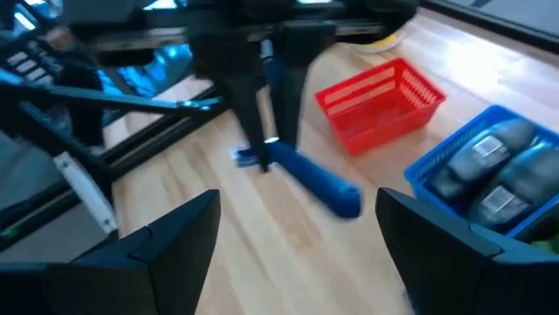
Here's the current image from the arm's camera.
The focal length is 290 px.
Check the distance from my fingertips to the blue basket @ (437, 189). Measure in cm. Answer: I estimate 27.6 centimeters.
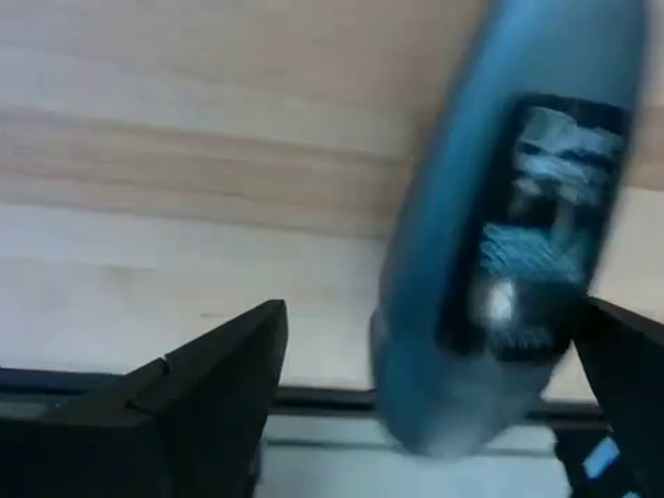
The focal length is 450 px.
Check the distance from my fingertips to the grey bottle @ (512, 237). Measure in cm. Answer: I estimate 3.8 centimeters.
